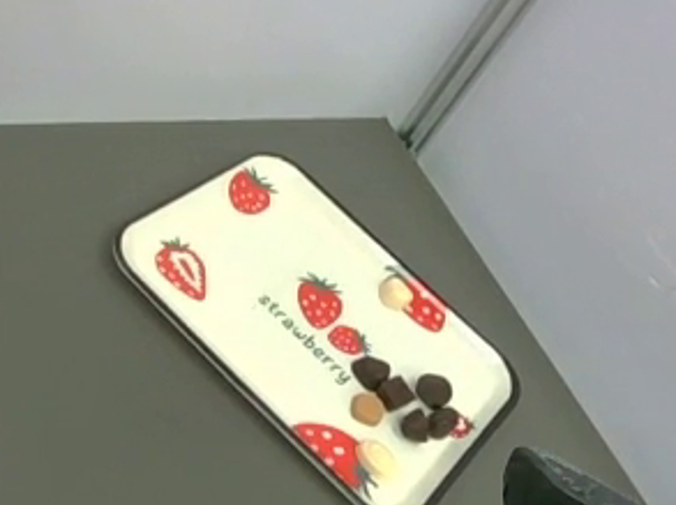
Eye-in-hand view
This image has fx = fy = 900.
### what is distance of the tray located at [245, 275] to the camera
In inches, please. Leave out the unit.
32.3

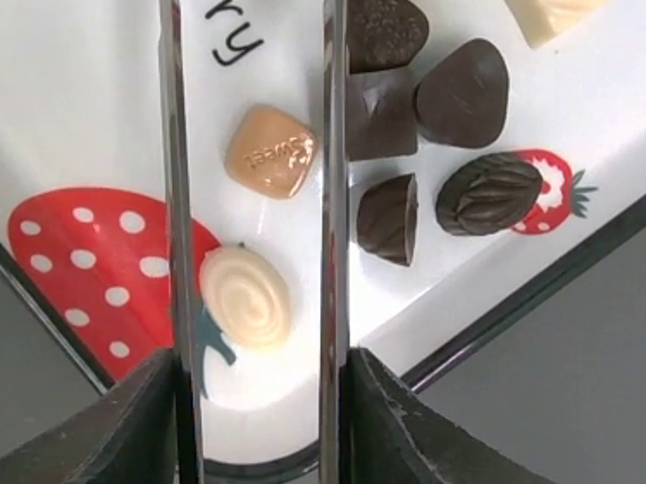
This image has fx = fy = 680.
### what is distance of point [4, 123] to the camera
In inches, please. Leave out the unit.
8.2

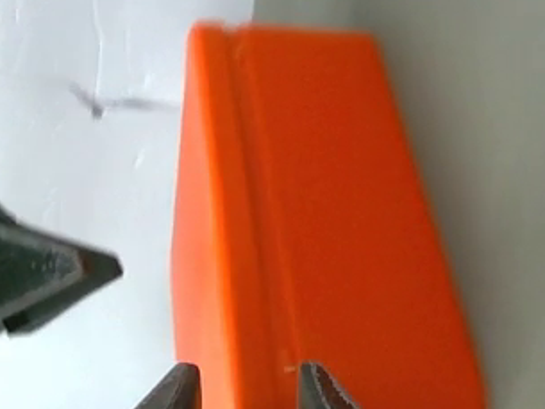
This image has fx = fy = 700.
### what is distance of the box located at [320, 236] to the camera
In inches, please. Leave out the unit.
8.3

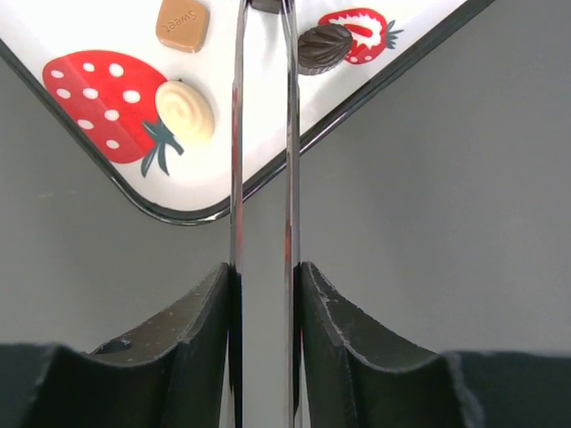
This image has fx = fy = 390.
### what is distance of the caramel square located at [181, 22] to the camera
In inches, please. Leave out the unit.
8.3

